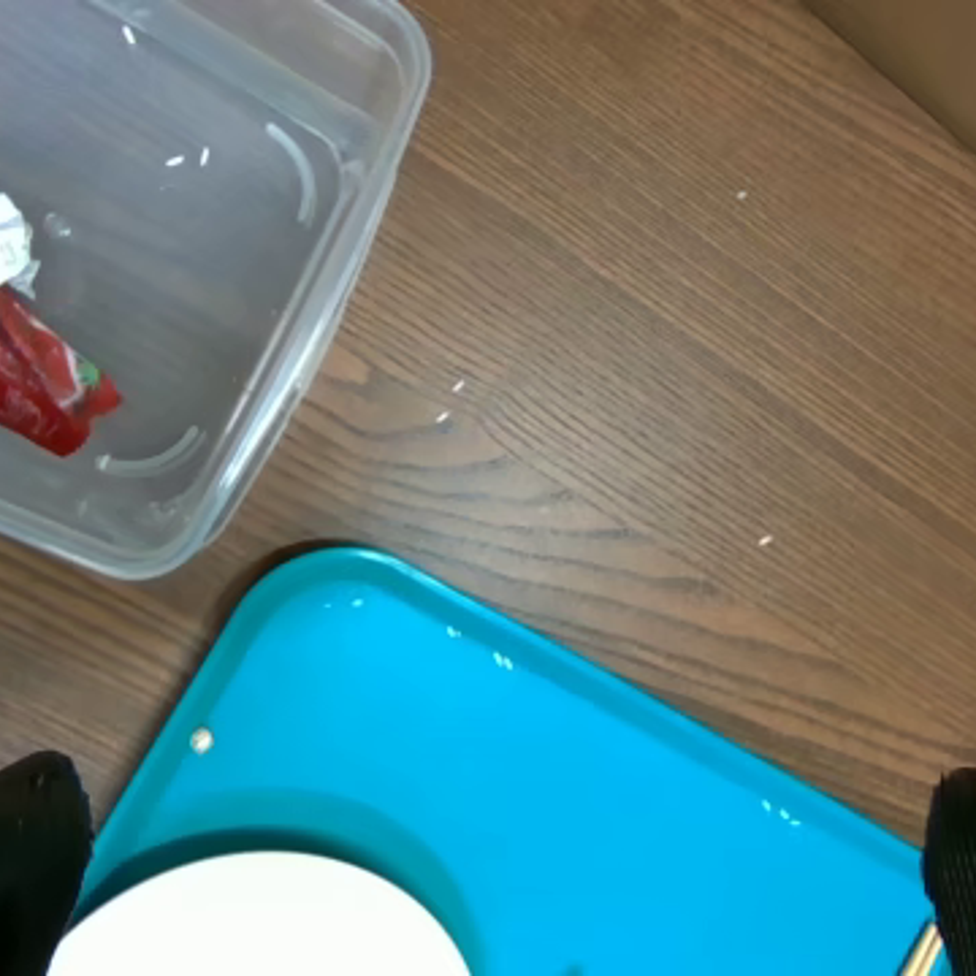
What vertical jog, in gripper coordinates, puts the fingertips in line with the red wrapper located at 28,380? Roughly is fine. down by 1 in
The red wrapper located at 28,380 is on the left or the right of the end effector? left
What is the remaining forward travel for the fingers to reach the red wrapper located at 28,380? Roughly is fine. approx. 8 in
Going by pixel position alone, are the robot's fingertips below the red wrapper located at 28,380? yes
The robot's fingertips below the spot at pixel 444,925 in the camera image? no
